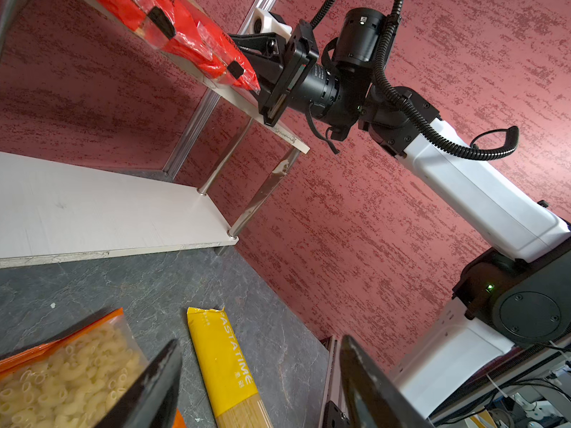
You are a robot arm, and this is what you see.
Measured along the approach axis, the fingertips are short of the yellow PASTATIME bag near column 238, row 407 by 14 centimetres.
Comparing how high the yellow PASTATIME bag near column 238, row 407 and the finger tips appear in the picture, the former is lower.
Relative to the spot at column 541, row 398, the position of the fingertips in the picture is higher.
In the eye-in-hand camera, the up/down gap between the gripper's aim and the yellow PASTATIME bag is 32 centimetres down.
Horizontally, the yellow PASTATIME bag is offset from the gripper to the left.
